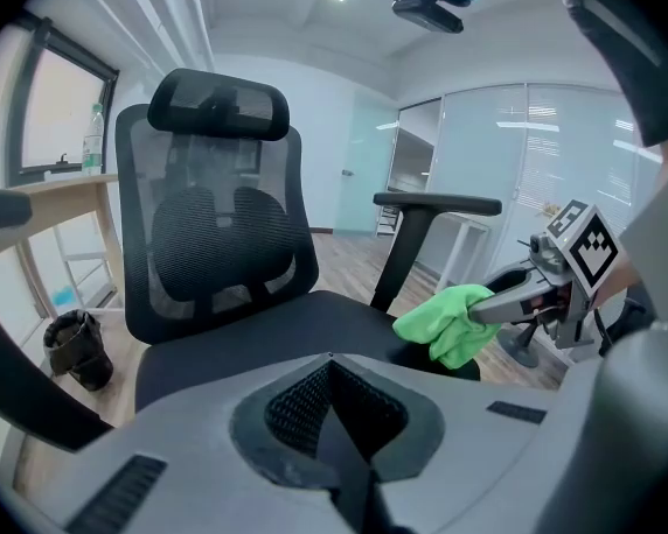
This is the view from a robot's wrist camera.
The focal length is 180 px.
Q: I'm checking: the black chair at (221, 231) further than 20 centimetres from the camera? Answer yes or no.
A: Yes.
Q: How far is the point at (478, 310) to the black chair at (221, 231)? Roughly is fine.
A: About 45 centimetres.
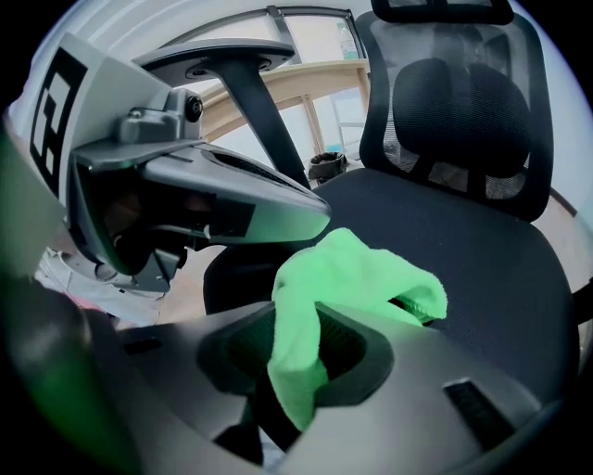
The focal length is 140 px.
Q: I'm checking: the point at (249, 215) further than 3 centimetres from the camera? Answer yes or no.
A: Yes.
Q: How far is the point at (346, 149) to the point at (306, 117)? Roughly is fine.
A: About 59 centimetres.
